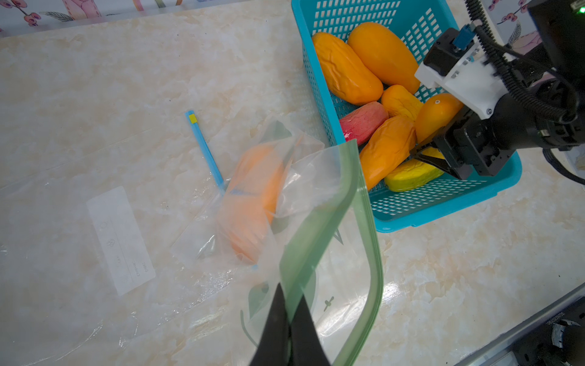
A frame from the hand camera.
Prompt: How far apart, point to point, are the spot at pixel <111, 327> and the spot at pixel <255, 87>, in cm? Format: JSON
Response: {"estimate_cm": 39.5}

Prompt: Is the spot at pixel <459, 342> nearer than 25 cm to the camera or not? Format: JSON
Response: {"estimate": false}

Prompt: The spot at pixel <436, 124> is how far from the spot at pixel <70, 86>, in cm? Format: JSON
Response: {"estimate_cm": 55.2}

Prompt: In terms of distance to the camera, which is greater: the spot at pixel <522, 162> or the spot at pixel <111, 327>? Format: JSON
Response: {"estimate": "spot at pixel <522, 162>"}

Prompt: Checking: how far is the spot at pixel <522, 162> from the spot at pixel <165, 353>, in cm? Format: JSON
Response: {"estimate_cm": 71.4}

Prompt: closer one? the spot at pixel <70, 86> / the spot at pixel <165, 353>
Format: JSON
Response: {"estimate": "spot at pixel <165, 353>"}

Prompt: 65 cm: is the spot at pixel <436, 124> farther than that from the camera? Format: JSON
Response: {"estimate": false}

